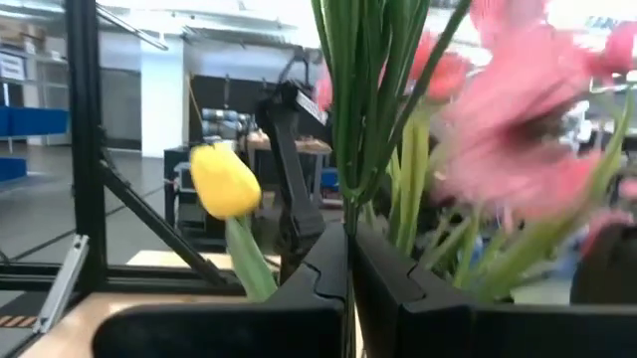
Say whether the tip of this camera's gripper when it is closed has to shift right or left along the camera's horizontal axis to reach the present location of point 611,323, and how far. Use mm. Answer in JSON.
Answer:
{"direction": "right", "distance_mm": 21}

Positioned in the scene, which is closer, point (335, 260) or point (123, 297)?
point (335, 260)

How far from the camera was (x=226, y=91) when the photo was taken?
14.172 ft

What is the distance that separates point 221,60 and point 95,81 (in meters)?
4.292

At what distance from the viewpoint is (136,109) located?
15.173 ft

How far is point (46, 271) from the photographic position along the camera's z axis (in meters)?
0.586

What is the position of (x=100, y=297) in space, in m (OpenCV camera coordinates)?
(-0.383, 0.203, 0.554)

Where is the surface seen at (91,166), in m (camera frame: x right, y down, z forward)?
(-0.381, -0.024, 0.530)

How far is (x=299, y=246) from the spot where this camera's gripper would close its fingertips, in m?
0.477

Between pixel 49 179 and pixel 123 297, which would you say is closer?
pixel 123 297

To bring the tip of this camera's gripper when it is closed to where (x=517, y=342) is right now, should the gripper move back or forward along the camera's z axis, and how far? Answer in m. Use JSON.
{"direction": "back", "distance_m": 0.074}

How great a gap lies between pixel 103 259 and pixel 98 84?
0.996ft

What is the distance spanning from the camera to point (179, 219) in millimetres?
2683

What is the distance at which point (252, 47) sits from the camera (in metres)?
4.333

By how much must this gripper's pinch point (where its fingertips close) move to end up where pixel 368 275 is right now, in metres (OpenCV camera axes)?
(0.001, 0.005, -0.031)

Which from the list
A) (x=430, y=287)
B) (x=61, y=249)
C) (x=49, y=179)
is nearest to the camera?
(x=430, y=287)

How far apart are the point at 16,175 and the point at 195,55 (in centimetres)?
251.2

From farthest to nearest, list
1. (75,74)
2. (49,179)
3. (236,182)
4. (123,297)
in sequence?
1. (49,179)
2. (123,297)
3. (75,74)
4. (236,182)

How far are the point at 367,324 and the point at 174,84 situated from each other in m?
5.122

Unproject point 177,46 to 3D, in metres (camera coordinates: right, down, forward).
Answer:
(-1.988, -1.881, 4.448)

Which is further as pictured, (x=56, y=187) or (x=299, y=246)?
(x=56, y=187)

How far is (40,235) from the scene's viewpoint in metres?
2.599

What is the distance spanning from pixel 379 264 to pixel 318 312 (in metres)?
0.044

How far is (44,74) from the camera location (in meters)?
3.601

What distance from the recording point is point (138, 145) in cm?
472.6

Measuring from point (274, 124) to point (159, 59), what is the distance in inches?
186.66

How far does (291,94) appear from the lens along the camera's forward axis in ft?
1.884
